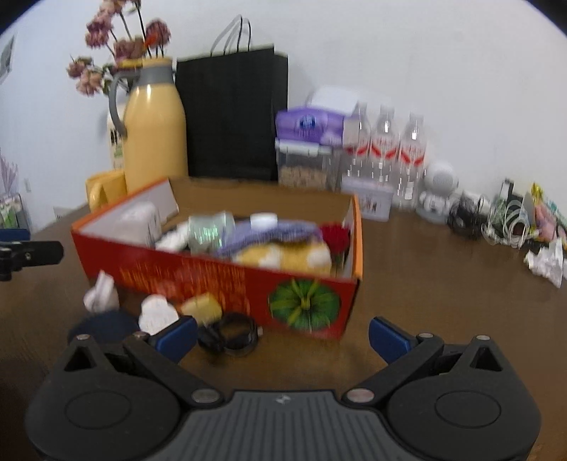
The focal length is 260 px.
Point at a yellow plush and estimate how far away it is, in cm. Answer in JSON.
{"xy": [284, 257], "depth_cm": 24.0}
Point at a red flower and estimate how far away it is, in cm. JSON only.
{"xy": [337, 238], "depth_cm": 30.3}
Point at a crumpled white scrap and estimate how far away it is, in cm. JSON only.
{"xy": [101, 294], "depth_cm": 21.6}
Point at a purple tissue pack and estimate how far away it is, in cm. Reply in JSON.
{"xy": [308, 124], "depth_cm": 43.3}
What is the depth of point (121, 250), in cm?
23.1
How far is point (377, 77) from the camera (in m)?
0.46
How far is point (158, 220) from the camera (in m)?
0.34
